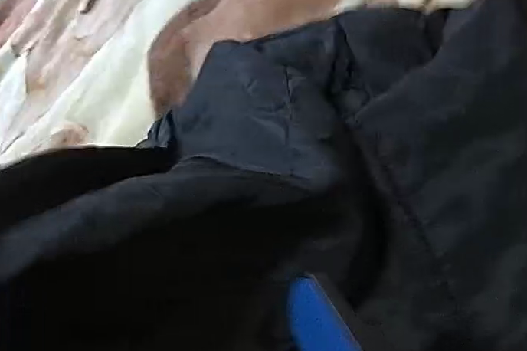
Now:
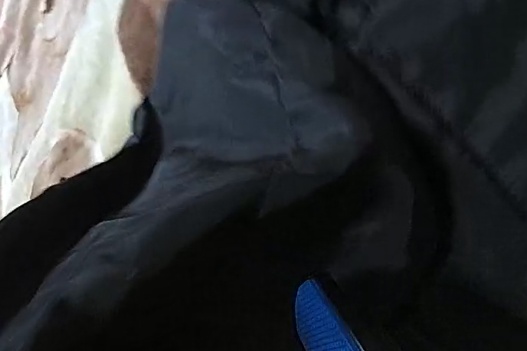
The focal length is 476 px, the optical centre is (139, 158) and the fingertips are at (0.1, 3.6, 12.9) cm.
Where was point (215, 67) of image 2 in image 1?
[241, 103]
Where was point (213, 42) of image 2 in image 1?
[244, 84]
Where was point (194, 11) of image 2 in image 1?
[233, 57]
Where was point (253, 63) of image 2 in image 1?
[272, 109]
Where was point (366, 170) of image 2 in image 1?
[337, 202]
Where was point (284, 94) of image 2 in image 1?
[291, 136]
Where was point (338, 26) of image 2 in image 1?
[343, 103]
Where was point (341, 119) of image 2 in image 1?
[326, 162]
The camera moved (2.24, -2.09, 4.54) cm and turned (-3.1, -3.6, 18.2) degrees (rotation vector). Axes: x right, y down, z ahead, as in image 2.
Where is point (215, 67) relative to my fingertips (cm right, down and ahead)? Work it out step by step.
In image 1: (241, 103)
Lens distortion: small
Without the rotation = (241, 103) rotated by (3.1, 3.6, -18.2) degrees = (246, 41)
Disparity in x = 246 - 215 = 31 px
Pixels from centre = 246 - 139 = 107 px
Depth = (focal length · move right - pixels from centre · move ahead) / disparity = (476 · 2.24 - 107 · 4.54) / 31 = (1066.24 - 485.78) / 31 = 580.46 / 31 = 18.7 cm
Right of the camera = (x - centre x) · depth / focal length = (215 - 139) · 18.7 / 476 = 3.0 cm
Down from the camera = (y - centre y) · depth / focal length = (67 - 158) · 18.7 / 476 = -3.6 cm
Offset = (right, down, depth) - fingertips = (3.0, -3.6, 18.7) - (0.1, 3.6, 12.9) = (2.9, -7.2, 5.8) cm
Between the fingers? no
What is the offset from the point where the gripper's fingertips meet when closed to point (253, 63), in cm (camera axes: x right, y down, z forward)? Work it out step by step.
In image 1: (272, 109)
Lens distortion: small
Without the rotation = (272, 109) rotated by (3.1, 3.6, -18.2) degrees = (279, 37)
Disparity in x = 279 - 253 = 26 px
Pixels from centre = 279 - 139 = 140 px
Depth = (focal length · move right - pixels from centre · move ahead) / disparity = (476 · 2.24 - 140 · 4.54) / 26 = (1066.24 - 635.6) / 26 = 430.64 / 26 = 16.6 cm
Right of the camera ≈ 4.1 cm
Down from the camera ≈ -3.5 cm
Offset = (right, down, depth) - fingertips = (4.1, -3.5, 16.6) - (0.1, 3.6, 12.9) = (4.0, -7.1, 3.7) cm
Between the fingers? no
